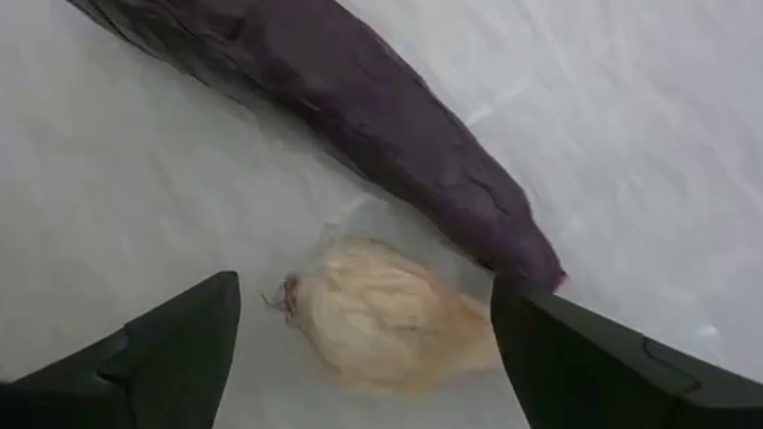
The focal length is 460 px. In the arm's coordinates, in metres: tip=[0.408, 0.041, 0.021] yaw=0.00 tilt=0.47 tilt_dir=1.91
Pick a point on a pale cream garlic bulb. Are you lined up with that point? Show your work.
Pale cream garlic bulb: pixel (399, 333)
Going straight down, the gripper lands at: (375, 285)
Offset right in the picture ~ 0.006 m
Offset up in the picture ~ -0.013 m
Picture right, in the arm's axes = (cos(yaw), sin(yaw)) = (cos(0.00), sin(0.00)) = (1.000, 0.000)
Picture up, in the arm's axes = (-sin(yaw), cos(yaw)) = (0.000, 1.000)
Move = offset right * picture right + offset up * picture up = 0.006 * (1.000, 0.000) + (-0.013) * (0.000, 1.000) = (0.006, -0.013) m
New position = tip + move = (0.408, 0.041) + (0.006, -0.013) = (0.414, 0.028) m
Distance to move = sqrt(0.006**2 + (-0.013)**2) = 0.014 m
Lined up (within 0.02 m)? 0.014 < 0.02, so yes
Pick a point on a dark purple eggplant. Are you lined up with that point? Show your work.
Dark purple eggplant: pixel (217, 9)
Going straight down, the gripper lands at: (375, 285)
Offset right in the picture ~ -0.035 m
Offset up in the picture ~ 0.066 m
Picture right, in the arm's axes = (cos(yaw), sin(yaw)) = (cos(0.00), sin(0.00)) = (1.000, 0.000)
Picture up, in the arm's axes = (-sin(yaw), cos(yaw)) = (0.000, 1.000)
Move = offset right * picture right + offset up * picture up = -0.035 * (1.000, 0.000) + 0.066 * (0.000, 1.000) = (-0.035, 0.066) m
New position = tip + move = (0.408, 0.041) + (-0.035, 0.066) = (0.373, 0.107) m
Distance to move = sqrt((-0.035)**2 + 0.066**2) = 0.075 m
Lined up (within 0.02 m)? 0.075 >= 0.02, so no
